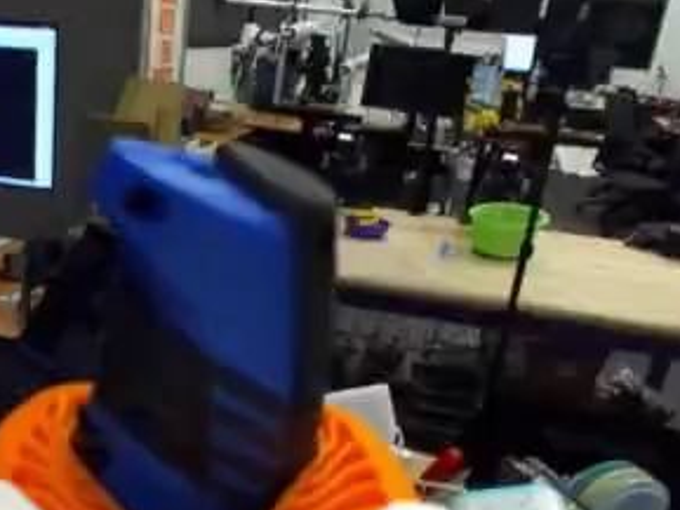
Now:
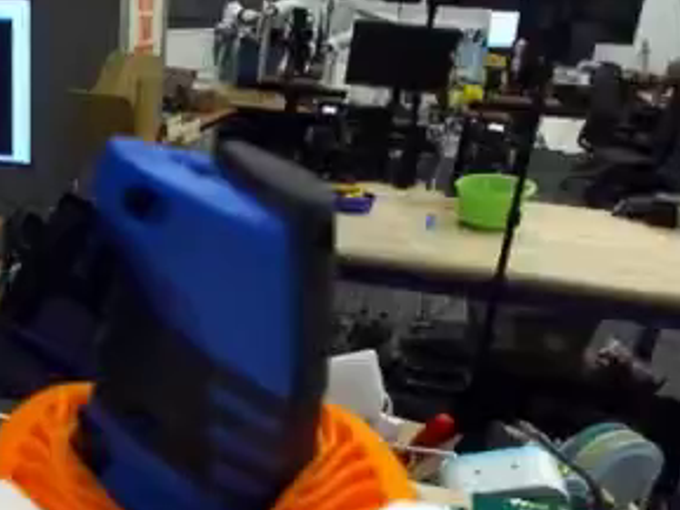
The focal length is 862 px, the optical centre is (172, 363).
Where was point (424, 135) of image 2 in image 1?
[439, 158]
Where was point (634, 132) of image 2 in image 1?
[649, 158]
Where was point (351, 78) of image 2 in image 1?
[367, 101]
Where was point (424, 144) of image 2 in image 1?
[438, 167]
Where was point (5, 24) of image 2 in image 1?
[31, 53]
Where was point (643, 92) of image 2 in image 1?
[659, 117]
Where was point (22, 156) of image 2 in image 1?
[44, 181]
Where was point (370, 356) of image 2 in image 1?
[381, 390]
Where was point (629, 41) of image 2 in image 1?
[645, 65]
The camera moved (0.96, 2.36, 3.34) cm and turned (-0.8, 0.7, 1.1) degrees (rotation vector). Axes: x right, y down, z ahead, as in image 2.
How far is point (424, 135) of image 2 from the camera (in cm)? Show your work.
Match in image 1: (439, 158)
Lens distortion: small
With the camera's turn undone = (439, 158) rotated by (0.8, -0.7, -1.1) degrees = (424, 141)
Disparity in y = 141 - 135 = 6 px, too small to triangulate
Depth ≈ 478.6 cm
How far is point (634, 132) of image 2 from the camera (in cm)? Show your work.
Match in image 1: (649, 158)
Lens distortion: small
With the camera's turn undone = (649, 158) rotated by (0.8, -0.7, -1.1) degrees = (633, 138)
Disparity in y = 138 - 132 = 6 px, too small to triangulate
Depth ≈ 627.6 cm
